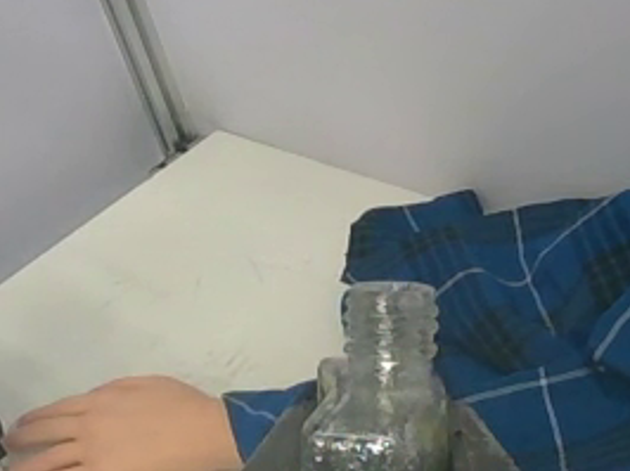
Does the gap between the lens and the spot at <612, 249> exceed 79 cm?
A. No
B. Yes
A
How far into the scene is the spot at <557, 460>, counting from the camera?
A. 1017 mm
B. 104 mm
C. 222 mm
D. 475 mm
D
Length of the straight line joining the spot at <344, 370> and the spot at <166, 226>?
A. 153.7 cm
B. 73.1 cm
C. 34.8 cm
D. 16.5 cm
B
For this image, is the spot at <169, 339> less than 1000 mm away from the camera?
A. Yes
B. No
A
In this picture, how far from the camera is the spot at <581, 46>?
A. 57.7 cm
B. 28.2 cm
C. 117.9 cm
A
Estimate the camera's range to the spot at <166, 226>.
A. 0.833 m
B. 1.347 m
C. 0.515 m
A
